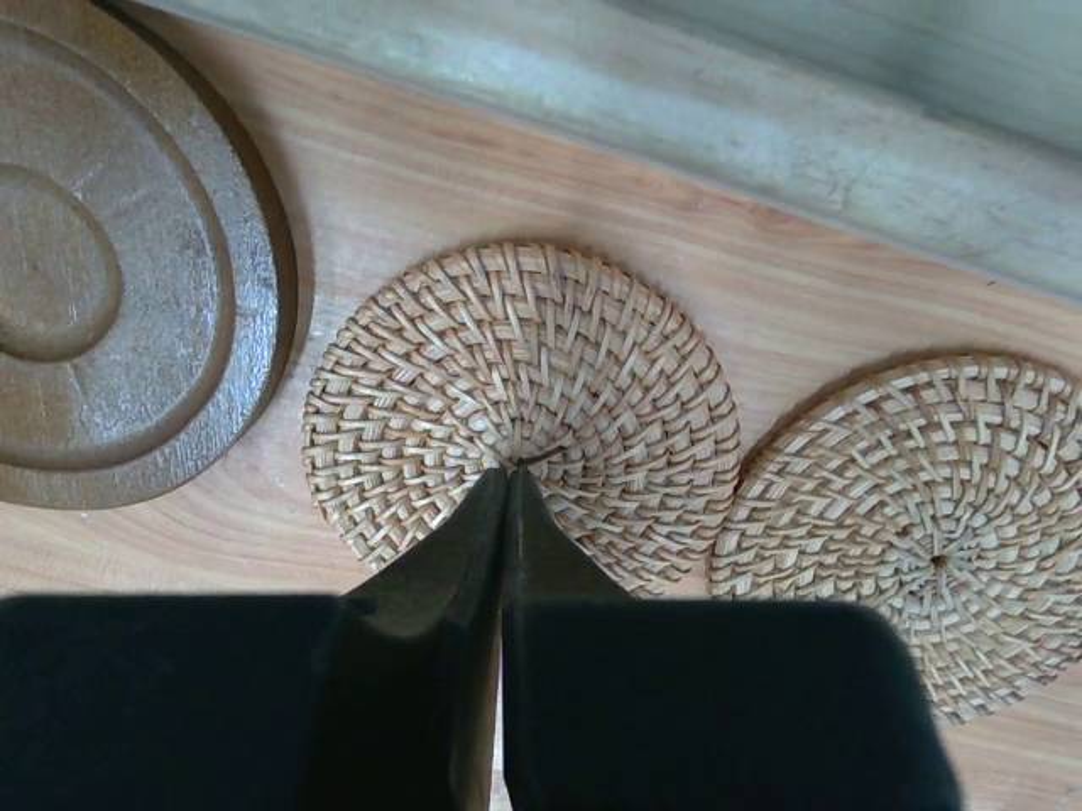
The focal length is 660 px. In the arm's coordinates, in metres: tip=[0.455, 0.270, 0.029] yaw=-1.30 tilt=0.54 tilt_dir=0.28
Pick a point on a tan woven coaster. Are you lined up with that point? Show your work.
Tan woven coaster: pixel (501, 353)
Spot straight below the gripper: (508, 480)
Gap right in the picture ~ -0.001 m
Gap up in the picture ~ 0.031 m
Picture right, in the arm's axes = (cos(yaw), sin(yaw)) = (cos(-1.30), sin(-1.30)) = (0.267, -0.964)
Picture up, in the arm's axes = (-sin(yaw), cos(yaw)) = (0.964, 0.267)
Move = gap right * picture right + gap up * picture up = -0.001 * (0.267, -0.964) + 0.031 * (0.964, 0.267) = (0.030, 0.009) m
Target = tip + move = (0.455, 0.270) + (0.030, 0.009) = (0.485, 0.279) m
Length of the move = sqrt(0.030**2 + 0.009**2) = 0.031 m
Lined up (within 0.02 m)? 0.031 >= 0.02, so no
